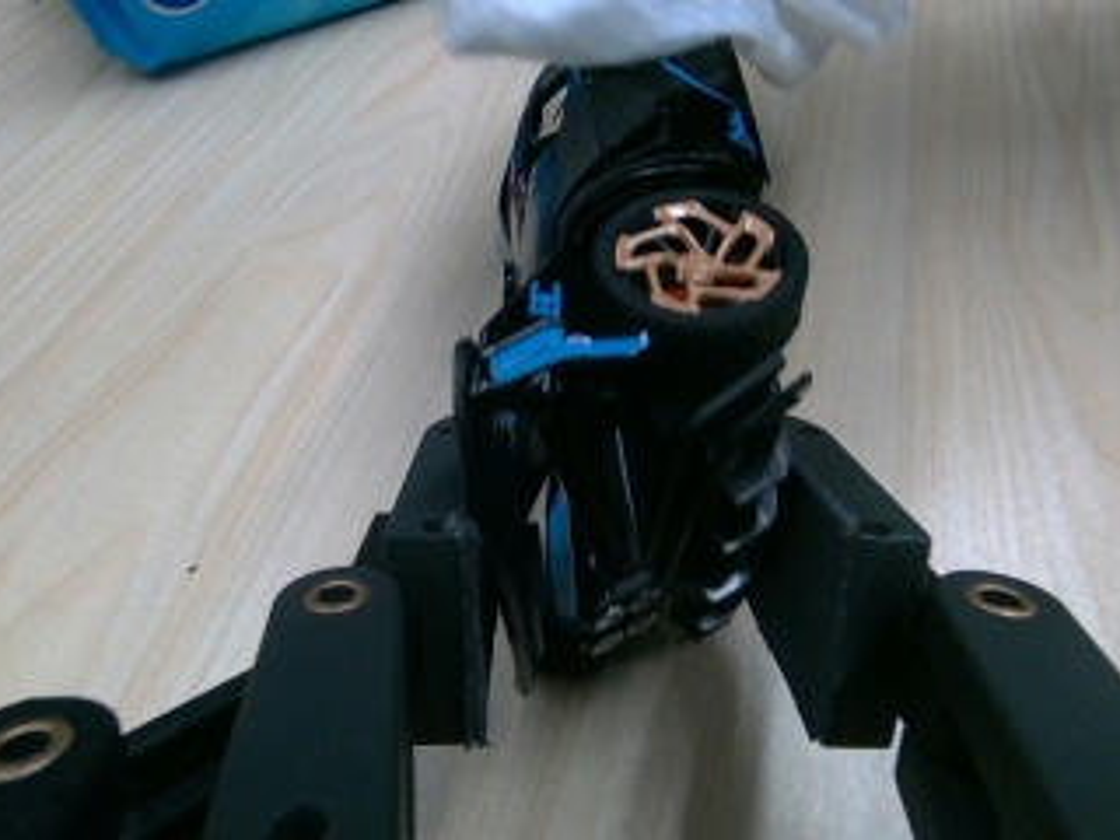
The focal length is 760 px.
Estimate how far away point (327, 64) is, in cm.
24.1
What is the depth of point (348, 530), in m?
0.14
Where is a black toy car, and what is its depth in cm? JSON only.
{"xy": [621, 400], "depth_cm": 6.8}
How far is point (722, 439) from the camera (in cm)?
6.6
